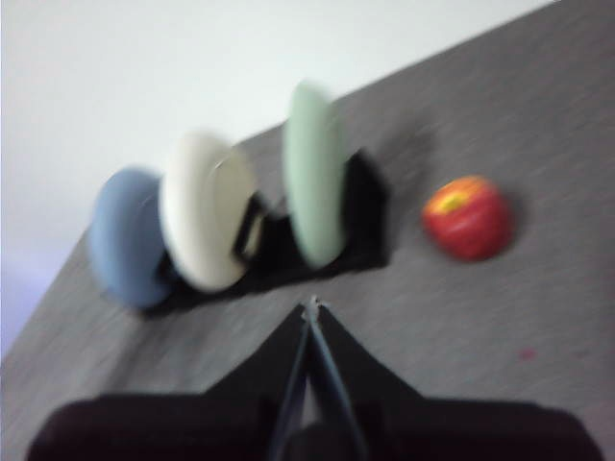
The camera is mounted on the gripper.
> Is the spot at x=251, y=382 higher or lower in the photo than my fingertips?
Lower
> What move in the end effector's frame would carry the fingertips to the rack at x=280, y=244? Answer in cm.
Left: 4.6 cm, down: 15.5 cm, forward: 41.5 cm
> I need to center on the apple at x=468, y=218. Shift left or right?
Right
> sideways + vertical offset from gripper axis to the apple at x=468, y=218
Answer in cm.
Right: 13.3 cm, down: 5.4 cm
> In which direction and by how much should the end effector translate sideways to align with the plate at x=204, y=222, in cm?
Left: 11.9 cm
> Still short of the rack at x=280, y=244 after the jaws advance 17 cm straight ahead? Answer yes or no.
Yes
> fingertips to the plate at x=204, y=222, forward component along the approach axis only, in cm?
32.5 cm
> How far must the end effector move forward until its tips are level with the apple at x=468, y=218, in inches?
9.3 in
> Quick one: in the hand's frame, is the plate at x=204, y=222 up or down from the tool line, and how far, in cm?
Down: 9.1 cm
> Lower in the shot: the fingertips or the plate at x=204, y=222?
The fingertips
